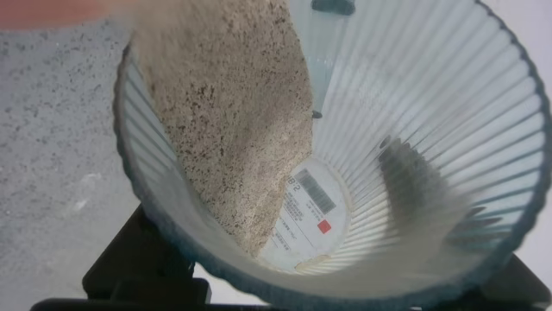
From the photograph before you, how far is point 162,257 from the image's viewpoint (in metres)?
0.074

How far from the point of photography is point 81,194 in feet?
0.966

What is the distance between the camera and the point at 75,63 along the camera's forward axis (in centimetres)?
18.5

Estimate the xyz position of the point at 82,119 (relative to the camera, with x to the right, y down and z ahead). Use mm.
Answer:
(-154, -31, 224)

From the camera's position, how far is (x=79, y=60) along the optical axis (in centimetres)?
18.7

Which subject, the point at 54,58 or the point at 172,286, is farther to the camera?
the point at 54,58

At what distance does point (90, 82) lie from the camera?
207mm

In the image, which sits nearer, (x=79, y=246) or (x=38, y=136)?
(x=38, y=136)

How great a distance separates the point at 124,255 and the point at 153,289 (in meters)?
0.015

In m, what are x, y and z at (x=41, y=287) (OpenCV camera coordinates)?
(-0.288, 0.159, 0.343)

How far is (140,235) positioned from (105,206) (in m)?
0.341

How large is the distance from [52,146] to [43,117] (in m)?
0.033

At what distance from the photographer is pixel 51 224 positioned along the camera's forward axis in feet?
0.911

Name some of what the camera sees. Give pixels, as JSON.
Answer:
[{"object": "ribbed clear cup", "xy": [432, 112]}, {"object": "bowl", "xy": [52, 10]}]

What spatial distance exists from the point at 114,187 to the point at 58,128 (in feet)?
0.535

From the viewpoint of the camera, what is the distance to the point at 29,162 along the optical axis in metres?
0.203

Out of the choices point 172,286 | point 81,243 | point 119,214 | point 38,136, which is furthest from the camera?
point 119,214

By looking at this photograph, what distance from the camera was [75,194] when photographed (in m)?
0.283
